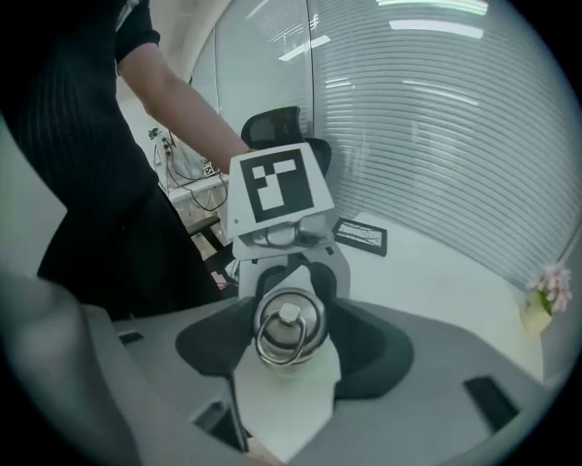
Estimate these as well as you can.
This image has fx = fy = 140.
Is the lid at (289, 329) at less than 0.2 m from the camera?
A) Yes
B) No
A)
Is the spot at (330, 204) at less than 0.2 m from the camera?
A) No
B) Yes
B)
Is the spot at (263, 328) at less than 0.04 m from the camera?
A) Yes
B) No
B)
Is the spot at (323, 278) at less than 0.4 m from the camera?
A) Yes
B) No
A)
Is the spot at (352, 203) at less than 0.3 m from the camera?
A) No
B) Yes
A)
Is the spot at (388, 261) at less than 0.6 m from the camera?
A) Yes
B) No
A)
